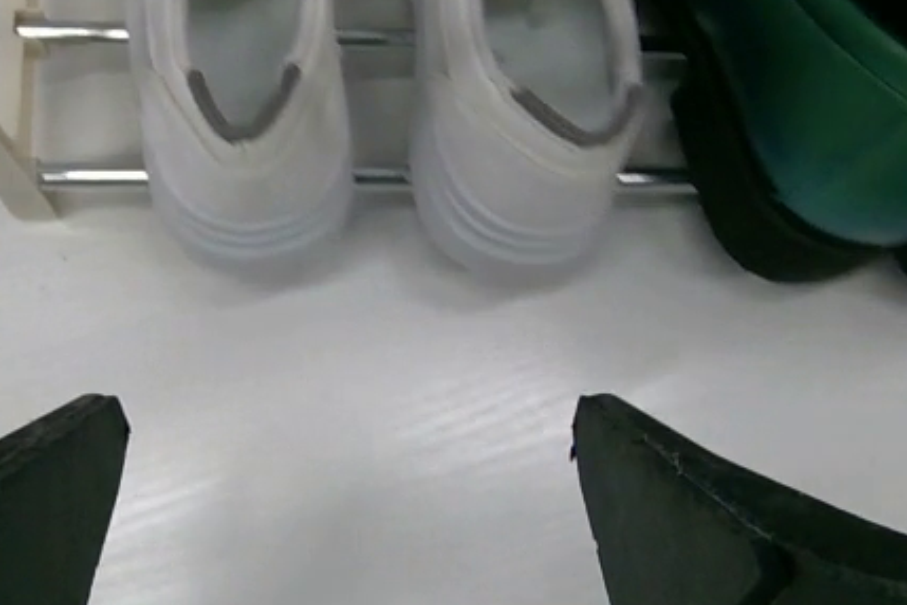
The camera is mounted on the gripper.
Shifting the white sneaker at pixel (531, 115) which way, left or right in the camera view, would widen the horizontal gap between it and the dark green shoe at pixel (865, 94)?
Left.
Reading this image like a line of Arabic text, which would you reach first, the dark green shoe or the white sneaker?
The dark green shoe.
